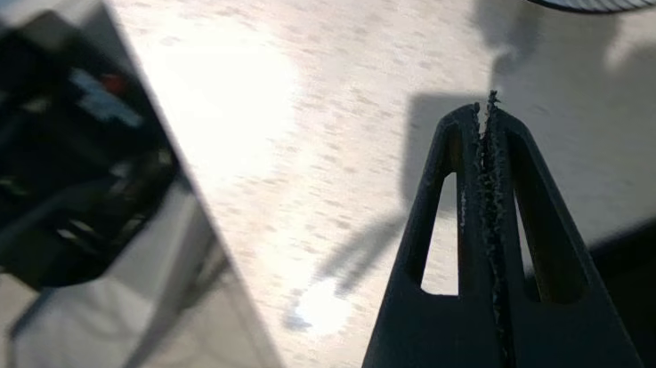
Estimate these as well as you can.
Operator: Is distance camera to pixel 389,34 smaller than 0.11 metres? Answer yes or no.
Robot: No.
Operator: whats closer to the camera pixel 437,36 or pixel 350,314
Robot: Pixel 437,36.
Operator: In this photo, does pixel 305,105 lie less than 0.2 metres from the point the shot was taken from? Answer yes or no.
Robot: No.
